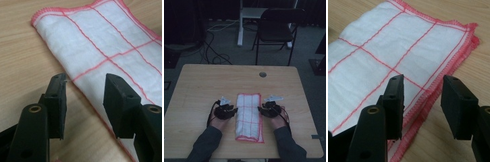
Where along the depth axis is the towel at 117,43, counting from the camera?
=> 16.3 centimetres or so.
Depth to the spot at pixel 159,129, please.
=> It's about 5.8 centimetres away.
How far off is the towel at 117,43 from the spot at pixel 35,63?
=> About 9.1 centimetres, straight-line.
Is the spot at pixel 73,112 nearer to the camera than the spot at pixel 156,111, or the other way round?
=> It looks like the spot at pixel 156,111 is nearer.
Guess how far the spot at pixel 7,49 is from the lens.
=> Around 13.7 centimetres.
